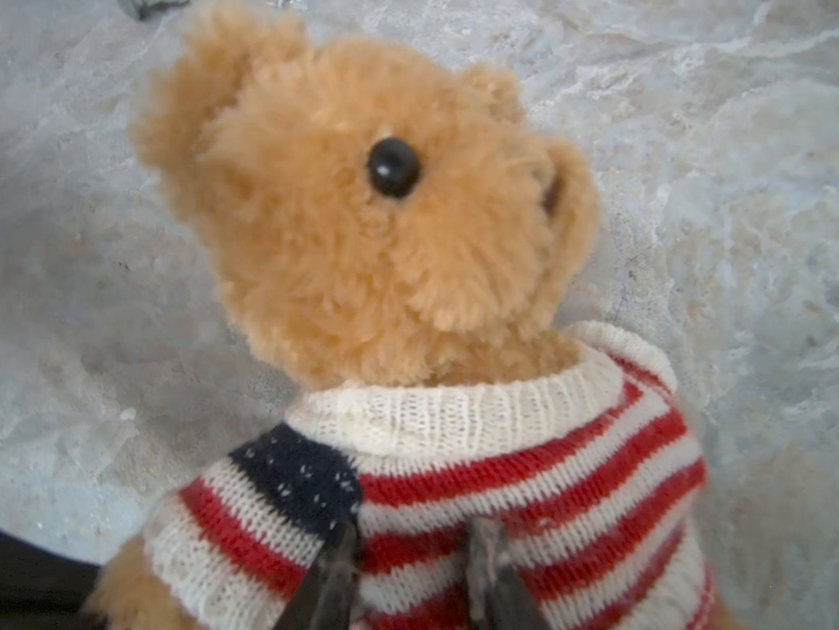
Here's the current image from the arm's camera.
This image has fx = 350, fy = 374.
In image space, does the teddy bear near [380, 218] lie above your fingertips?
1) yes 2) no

1) yes

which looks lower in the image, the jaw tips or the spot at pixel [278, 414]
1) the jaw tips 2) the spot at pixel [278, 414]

1) the jaw tips

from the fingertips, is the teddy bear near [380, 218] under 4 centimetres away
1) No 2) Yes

1) No

